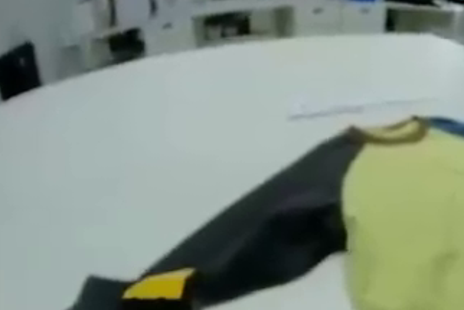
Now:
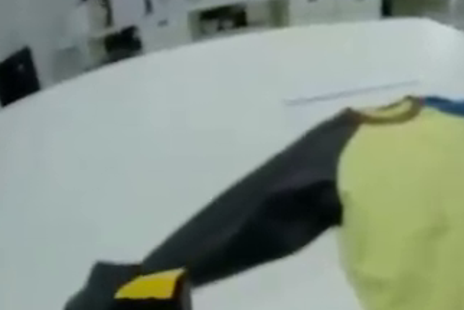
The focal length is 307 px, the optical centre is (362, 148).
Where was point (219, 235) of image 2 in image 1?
[219, 256]
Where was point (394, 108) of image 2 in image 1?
[399, 129]
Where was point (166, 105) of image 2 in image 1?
[166, 113]
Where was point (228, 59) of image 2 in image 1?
[231, 68]
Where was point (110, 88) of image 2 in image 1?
[110, 91]
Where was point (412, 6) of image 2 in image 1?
[416, 21]
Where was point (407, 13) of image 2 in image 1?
[410, 28]
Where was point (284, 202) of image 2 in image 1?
[287, 225]
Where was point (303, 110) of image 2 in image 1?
[307, 126]
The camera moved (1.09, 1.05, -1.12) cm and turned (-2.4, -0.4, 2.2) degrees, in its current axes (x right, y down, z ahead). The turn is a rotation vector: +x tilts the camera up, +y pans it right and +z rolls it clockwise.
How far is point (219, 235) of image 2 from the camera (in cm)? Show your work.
Match in image 1: (219, 256)
Lens distortion: too large to triangulate
Estimated depth: about 26.6 cm
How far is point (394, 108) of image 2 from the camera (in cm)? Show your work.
Match in image 1: (399, 129)
Lens distortion: small
Without the rotation = (399, 129) rotated by (2.4, 0.4, -2.2) degrees = (400, 115)
Disparity in y = 115 - 108 = 7 px, too small to triangulate
Estimated depth: about 48.3 cm
